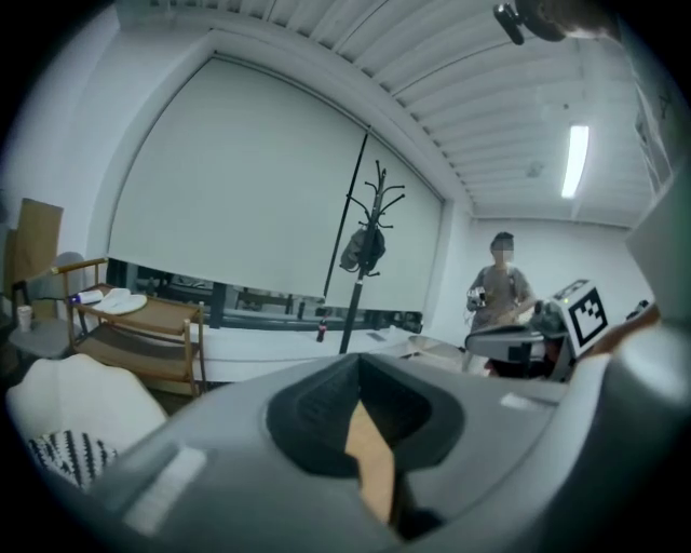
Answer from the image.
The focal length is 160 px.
Q1. Where in the image do you see a large pale roller blind, and how far from the camera (in inches)?
A1. (248,185), 37.6 inches

